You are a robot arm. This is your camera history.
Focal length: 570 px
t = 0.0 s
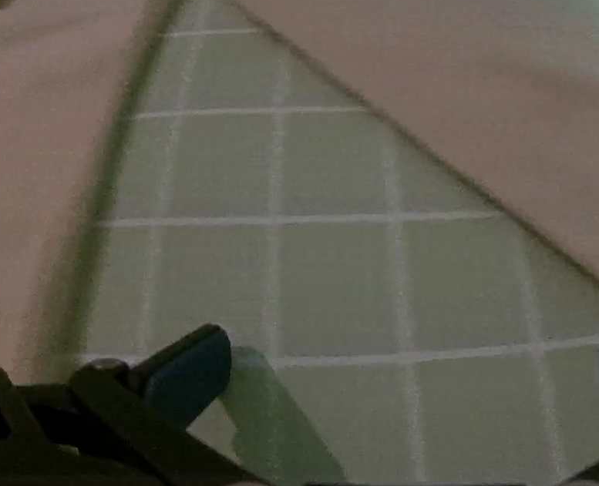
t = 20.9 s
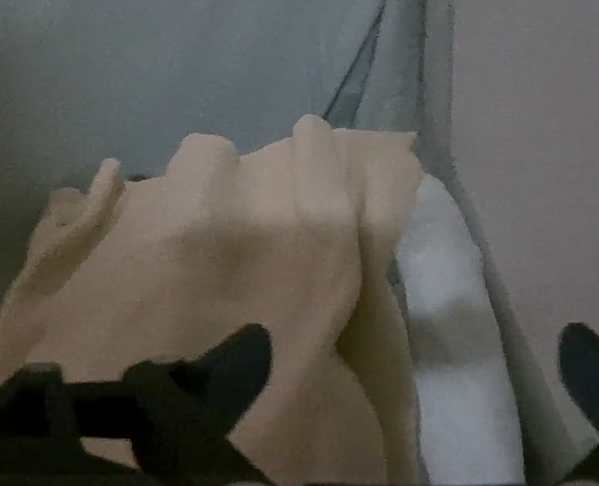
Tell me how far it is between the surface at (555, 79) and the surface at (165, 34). 21.3 cm.
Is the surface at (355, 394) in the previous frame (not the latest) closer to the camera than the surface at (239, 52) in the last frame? Yes.
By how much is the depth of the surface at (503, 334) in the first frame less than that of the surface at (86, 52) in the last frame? 14.4 cm.
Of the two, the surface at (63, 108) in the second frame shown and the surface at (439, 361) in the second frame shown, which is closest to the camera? The surface at (439, 361) in the second frame shown.
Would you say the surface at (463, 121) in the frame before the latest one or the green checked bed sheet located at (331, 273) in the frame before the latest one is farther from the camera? The surface at (463, 121) in the frame before the latest one.
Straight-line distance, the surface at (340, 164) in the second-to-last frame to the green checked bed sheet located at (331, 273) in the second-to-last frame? 4.1 cm.
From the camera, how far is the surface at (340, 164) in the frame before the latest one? 19.0 cm.
